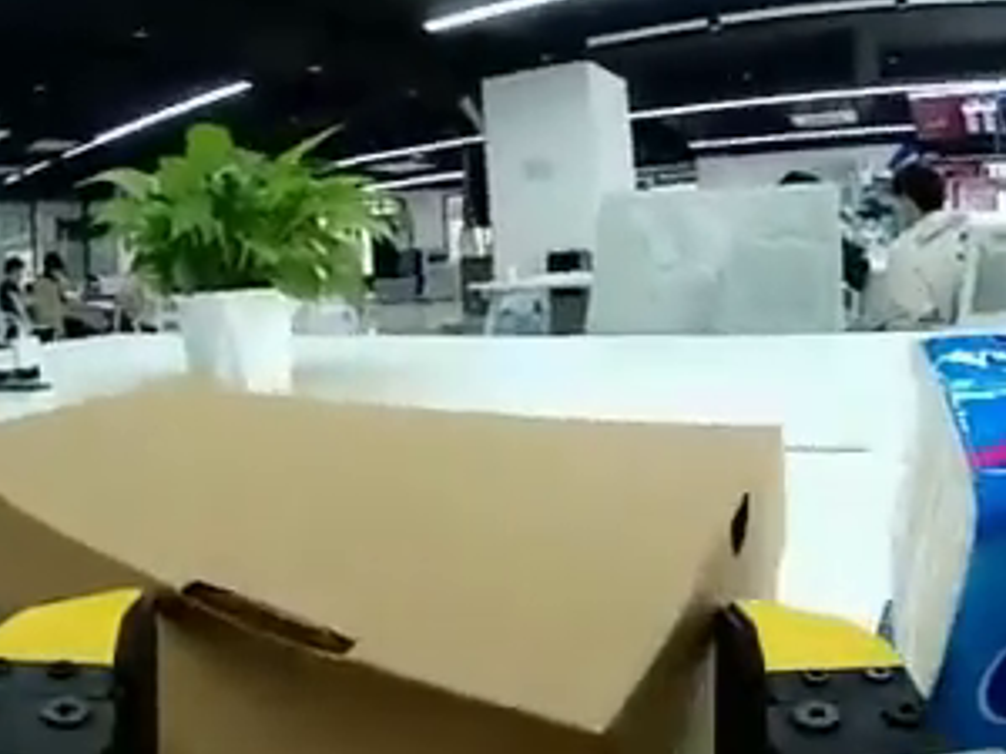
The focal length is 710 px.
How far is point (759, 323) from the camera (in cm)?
106.0
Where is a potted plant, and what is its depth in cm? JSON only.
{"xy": [239, 236], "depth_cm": 81.3}
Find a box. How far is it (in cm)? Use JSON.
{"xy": [440, 621], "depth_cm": 9.9}
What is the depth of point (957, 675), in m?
0.06
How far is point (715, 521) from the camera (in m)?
0.12
